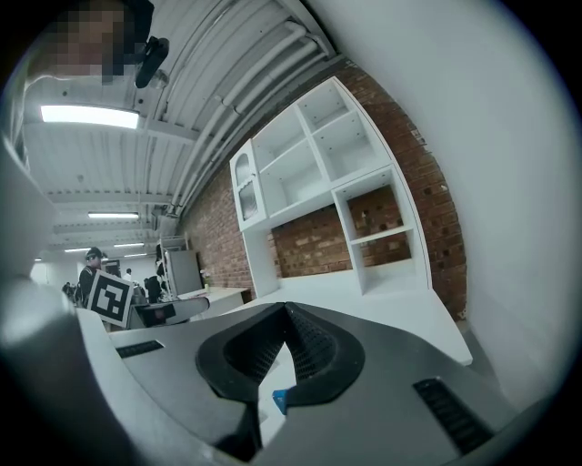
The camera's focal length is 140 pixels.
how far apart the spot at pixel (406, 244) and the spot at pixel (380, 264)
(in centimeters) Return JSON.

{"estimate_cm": 19.1}

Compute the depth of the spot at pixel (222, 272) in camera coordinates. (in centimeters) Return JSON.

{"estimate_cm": 177.1}

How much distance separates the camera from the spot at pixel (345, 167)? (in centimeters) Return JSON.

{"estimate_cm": 75.1}

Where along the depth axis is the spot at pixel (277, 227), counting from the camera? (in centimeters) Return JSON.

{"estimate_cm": 116.6}

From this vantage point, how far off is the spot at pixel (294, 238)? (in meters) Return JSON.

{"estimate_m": 1.074}

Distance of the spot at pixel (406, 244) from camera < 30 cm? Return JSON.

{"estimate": false}

